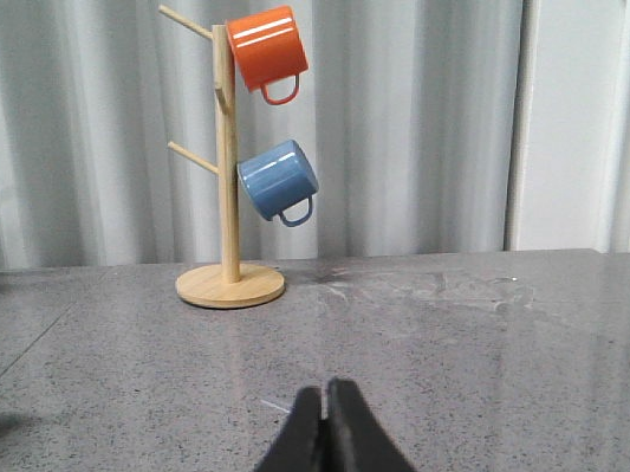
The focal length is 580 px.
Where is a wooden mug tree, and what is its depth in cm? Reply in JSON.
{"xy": [228, 284], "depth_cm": 64.9}
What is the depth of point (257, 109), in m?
0.739
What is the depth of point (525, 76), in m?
0.752
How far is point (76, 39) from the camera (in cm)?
69.4
